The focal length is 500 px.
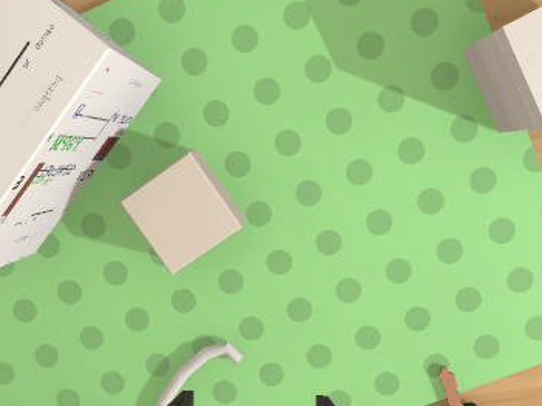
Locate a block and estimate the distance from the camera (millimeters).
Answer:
(182, 212), 207 millimeters

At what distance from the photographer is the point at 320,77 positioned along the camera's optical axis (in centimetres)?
22.6

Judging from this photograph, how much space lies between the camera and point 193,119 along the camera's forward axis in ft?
0.750

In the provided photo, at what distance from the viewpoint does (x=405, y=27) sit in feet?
0.731

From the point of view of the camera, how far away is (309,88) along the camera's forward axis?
226 mm

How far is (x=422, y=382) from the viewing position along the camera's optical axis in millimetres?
238

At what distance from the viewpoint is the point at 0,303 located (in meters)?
0.239

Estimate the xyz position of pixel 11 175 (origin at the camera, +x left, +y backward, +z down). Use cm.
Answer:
(8.6, -16.3, -0.9)

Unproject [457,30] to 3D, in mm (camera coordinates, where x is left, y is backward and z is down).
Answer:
(-82, -222, -76)

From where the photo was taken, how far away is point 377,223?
0.231 metres

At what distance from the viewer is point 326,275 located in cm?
23.4
